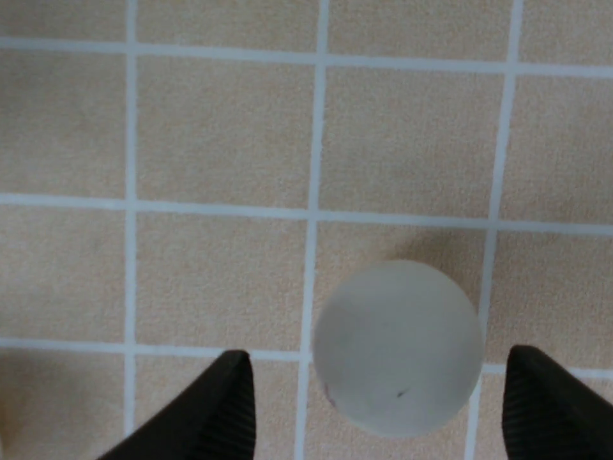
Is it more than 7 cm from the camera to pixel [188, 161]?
Yes.

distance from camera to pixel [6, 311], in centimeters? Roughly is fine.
16

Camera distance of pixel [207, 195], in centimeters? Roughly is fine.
15

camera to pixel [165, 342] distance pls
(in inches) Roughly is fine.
6

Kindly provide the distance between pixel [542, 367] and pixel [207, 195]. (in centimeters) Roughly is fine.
9

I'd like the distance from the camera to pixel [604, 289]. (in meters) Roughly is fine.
0.15

